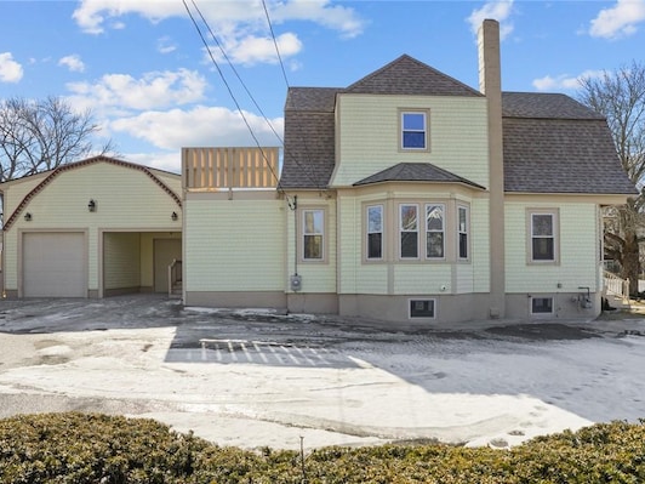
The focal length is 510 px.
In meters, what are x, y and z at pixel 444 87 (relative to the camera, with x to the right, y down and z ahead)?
(3.58, -4.52, 14.98)

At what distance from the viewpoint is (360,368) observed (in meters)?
8.72

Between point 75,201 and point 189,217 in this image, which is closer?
point 189,217

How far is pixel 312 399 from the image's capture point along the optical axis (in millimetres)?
6977

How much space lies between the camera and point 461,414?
6.35 metres

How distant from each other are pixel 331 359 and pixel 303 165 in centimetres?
773

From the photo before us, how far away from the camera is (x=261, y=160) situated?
52.5 feet

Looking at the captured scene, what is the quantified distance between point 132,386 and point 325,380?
2.82m

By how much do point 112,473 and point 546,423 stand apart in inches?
190

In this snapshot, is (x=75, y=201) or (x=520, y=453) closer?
(x=520, y=453)

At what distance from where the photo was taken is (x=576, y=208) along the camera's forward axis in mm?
15408

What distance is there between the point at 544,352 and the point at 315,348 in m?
4.66

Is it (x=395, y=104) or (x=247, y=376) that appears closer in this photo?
(x=247, y=376)

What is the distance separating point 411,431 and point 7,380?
609cm

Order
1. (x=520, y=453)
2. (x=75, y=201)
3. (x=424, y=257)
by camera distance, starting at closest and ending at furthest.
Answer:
(x=520, y=453) → (x=424, y=257) → (x=75, y=201)

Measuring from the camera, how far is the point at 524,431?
18.8 ft

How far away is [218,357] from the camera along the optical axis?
9496 mm

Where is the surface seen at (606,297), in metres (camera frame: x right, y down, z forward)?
(10.68, 2.09, 18.90)

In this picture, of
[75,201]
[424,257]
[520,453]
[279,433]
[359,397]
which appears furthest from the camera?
[75,201]

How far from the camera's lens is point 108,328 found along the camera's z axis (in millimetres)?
12559

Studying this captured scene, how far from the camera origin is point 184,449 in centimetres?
352

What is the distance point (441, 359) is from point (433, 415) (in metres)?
3.21

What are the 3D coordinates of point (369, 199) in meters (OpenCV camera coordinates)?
(1.32, -1.20, 14.50)
